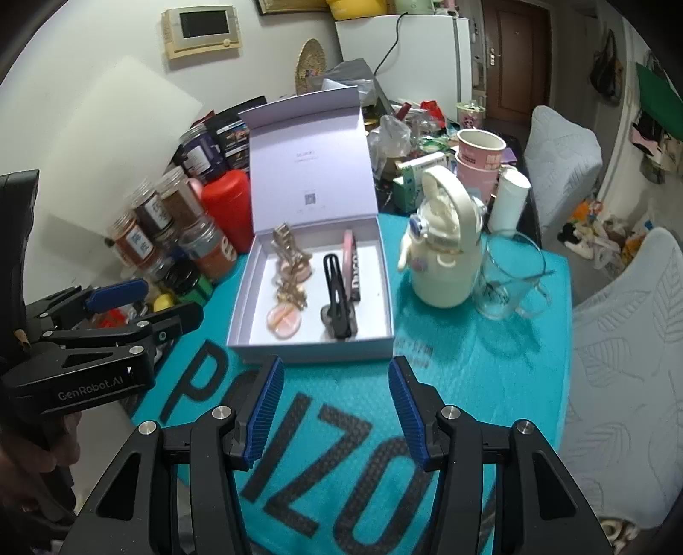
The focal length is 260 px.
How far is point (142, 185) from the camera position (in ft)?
1.09

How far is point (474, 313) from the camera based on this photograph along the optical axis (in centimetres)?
35.1

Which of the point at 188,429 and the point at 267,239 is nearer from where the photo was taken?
the point at 188,429

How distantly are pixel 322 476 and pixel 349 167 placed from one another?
1.532 ft

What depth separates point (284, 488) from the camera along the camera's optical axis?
257mm

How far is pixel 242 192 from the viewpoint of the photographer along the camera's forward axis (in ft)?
1.42

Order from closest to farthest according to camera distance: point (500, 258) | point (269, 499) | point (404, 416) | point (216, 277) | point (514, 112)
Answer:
point (404, 416) < point (269, 499) < point (500, 258) < point (216, 277) < point (514, 112)

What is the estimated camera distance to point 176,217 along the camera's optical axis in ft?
1.28

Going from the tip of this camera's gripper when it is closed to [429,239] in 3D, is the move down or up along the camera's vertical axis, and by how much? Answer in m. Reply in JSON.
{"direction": "up", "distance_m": 0.095}

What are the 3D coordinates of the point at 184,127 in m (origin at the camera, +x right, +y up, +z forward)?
(-0.313, 0.338, 0.398)

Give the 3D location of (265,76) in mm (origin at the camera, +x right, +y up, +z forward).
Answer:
(-212, 647, 573)

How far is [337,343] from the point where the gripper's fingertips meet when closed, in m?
0.18

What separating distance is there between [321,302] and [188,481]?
1.172ft

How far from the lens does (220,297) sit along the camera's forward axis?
1.527ft

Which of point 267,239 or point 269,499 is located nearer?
point 269,499

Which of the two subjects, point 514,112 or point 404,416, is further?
point 514,112

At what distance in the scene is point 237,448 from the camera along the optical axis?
0.07 metres

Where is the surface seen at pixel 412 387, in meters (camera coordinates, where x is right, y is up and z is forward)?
(0.030, -0.037, 0.095)

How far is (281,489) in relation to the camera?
0.838 ft

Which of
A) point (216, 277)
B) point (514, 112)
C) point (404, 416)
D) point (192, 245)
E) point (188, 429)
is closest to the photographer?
point (188, 429)

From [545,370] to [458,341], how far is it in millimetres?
146

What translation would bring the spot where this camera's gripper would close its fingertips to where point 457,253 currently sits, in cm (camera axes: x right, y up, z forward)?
(13.7, 8.0, 14.6)

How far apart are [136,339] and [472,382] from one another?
0.35 meters

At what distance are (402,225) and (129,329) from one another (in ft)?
1.50

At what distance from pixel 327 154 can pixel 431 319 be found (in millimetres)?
326

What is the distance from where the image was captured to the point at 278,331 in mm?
388

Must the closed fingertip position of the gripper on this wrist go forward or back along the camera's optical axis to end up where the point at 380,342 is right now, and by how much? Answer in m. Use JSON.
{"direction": "forward", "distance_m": 0.178}
